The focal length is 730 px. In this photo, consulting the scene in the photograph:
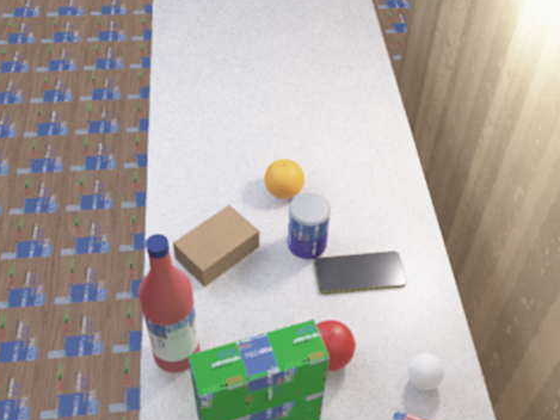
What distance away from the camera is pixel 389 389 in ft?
3.86

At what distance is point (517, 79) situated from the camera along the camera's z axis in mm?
1291

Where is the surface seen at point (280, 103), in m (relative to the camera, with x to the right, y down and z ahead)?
(0.000, -0.235, 1.595)

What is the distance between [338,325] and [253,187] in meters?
0.38

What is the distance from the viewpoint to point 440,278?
4.303 ft

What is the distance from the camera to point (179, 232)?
1369mm

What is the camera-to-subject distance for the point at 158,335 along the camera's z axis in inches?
43.43

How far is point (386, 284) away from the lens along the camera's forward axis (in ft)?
4.24

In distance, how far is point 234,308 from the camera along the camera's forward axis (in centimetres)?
126.7

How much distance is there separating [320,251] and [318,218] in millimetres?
91

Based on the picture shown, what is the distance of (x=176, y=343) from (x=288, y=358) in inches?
9.17

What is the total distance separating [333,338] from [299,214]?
0.754ft

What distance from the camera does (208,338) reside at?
1231 mm

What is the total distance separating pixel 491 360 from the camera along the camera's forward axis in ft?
5.03

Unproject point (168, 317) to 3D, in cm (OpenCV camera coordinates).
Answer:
(-15.8, 15.4, 105.9)

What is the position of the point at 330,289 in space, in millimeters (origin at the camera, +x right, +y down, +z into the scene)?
(89, 140, 1284)
